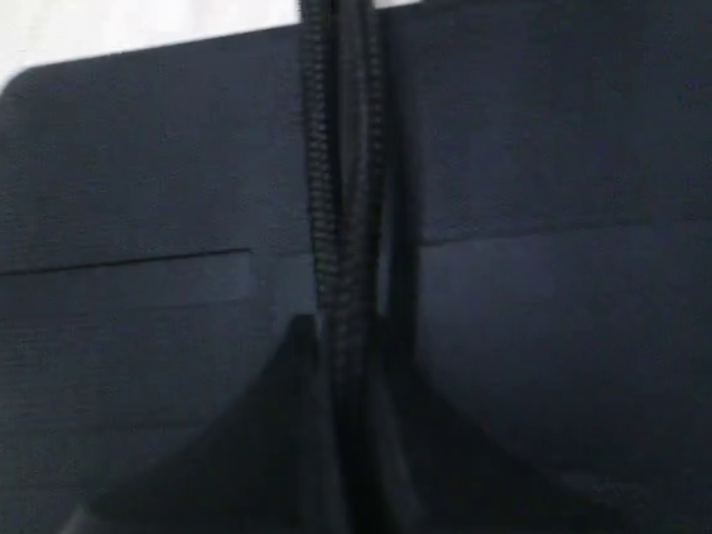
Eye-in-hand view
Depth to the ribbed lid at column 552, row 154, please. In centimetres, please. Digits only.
12.7

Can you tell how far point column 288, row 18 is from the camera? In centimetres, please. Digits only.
22.9

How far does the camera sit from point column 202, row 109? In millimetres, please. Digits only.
145

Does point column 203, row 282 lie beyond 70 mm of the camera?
yes

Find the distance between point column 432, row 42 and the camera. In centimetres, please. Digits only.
13.7

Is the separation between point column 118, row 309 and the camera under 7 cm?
no

